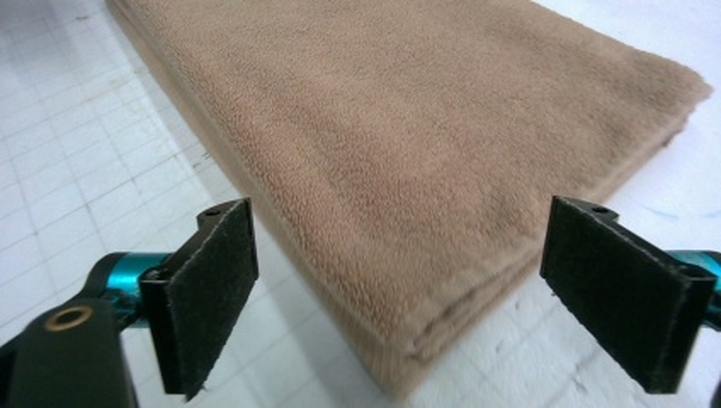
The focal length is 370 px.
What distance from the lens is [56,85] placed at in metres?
0.234

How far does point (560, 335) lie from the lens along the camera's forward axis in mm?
137

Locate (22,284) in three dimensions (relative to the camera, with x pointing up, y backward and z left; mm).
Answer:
(-35, -160, 147)

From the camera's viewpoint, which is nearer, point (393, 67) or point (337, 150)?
point (337, 150)

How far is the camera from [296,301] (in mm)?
149

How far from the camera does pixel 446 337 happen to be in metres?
0.132

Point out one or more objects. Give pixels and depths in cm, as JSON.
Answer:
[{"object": "towel", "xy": [408, 145], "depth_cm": 16.3}]

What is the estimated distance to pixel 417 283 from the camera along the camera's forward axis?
5.11 inches

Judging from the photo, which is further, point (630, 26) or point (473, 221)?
point (630, 26)

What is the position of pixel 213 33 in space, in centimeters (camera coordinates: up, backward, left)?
(9.9, -21.3, 8.5)

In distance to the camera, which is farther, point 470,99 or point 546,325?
point 470,99

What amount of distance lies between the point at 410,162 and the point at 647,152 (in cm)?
10.5

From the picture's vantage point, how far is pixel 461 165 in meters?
0.157

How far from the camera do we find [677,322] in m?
0.063

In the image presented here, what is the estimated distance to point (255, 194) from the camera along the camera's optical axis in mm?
162

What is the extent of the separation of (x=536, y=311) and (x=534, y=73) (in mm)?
117

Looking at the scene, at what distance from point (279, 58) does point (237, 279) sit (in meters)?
0.147

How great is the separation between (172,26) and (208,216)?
186 millimetres
